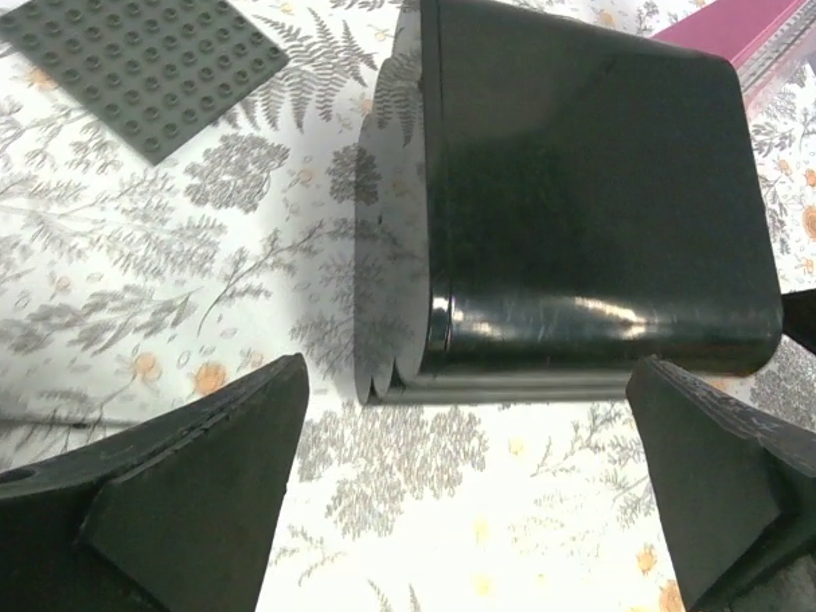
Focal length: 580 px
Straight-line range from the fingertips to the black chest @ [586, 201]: 5.7 inches.
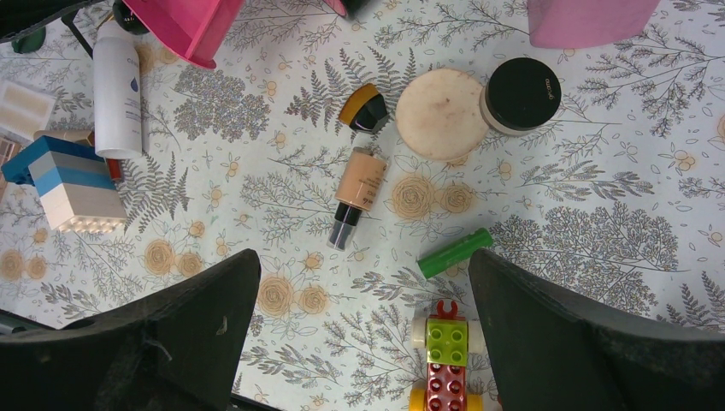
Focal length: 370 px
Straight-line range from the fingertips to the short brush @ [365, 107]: 9.1 inches.
